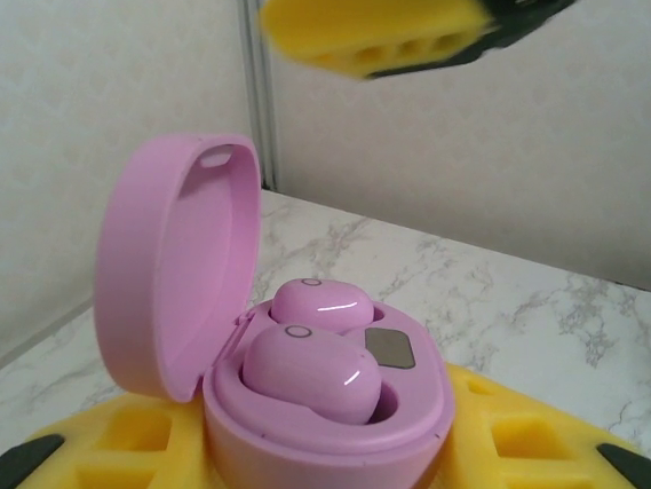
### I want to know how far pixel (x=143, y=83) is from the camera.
About 0.626 metres.

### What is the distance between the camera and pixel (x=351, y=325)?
About 0.087 metres.

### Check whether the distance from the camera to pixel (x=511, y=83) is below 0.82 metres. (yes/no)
Yes.

